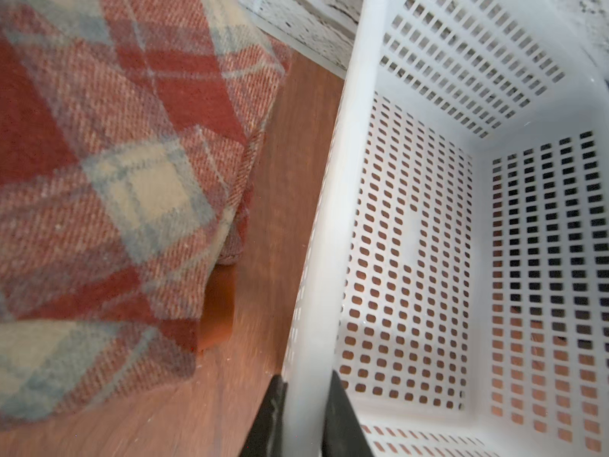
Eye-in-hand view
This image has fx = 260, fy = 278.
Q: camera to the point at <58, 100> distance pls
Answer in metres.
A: 0.092 m
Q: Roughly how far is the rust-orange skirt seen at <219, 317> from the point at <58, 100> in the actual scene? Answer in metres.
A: 0.117 m
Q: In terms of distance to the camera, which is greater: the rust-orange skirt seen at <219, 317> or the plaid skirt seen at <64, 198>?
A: the rust-orange skirt
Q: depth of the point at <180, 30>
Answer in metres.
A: 0.129 m
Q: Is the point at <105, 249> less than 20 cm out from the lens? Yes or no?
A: yes
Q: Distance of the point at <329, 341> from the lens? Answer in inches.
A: 2.7 in
